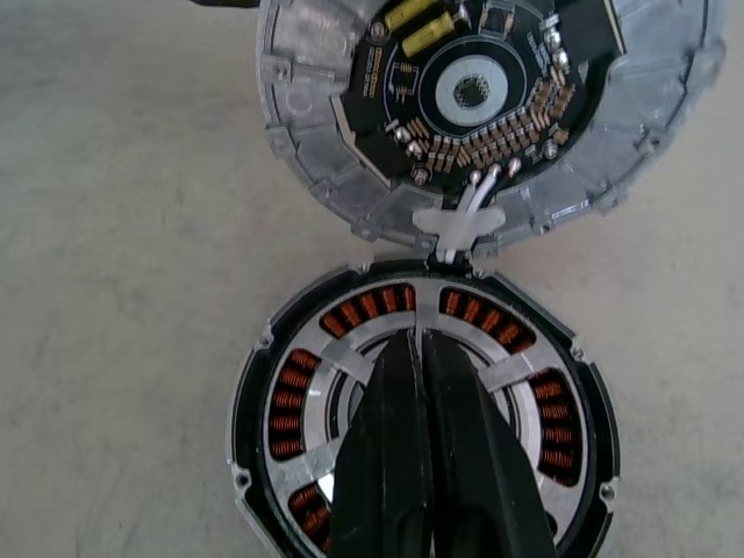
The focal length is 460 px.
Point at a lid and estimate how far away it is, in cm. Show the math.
Location: (396, 99)
Endpoints: (267, 129), (675, 129)
Apparent span = 675 - 267 = 408 px
Real span ~ 8.5 cm
Distance = focal length * real span / apparent span = 460 * 8.5 / 408 = 9.6 cm
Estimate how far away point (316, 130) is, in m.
0.101
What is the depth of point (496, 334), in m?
0.109
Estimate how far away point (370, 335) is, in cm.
10.8
